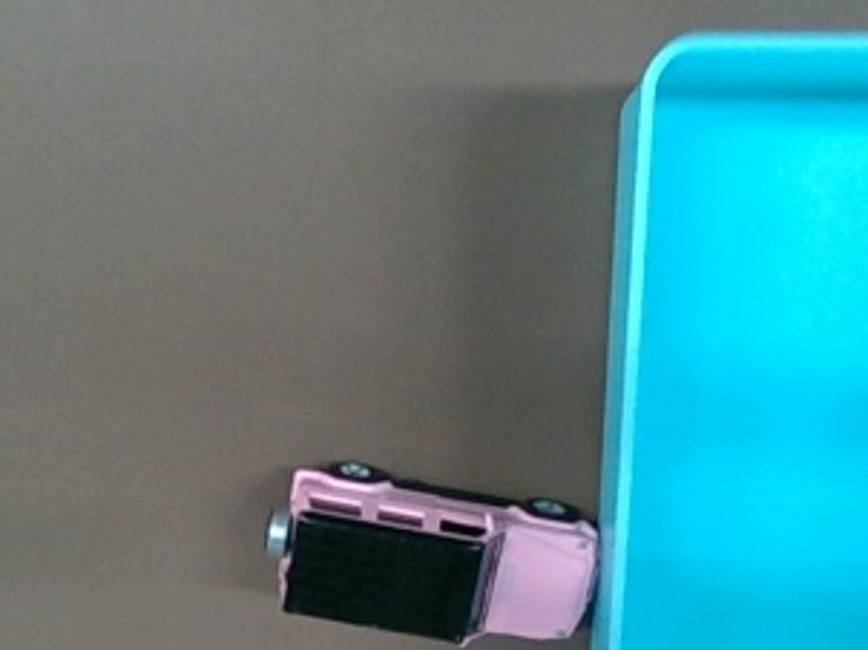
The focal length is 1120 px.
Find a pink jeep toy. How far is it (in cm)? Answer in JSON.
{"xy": [412, 556], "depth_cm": 41.7}
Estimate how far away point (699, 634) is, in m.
0.475
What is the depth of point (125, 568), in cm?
47.5
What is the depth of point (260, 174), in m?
0.423
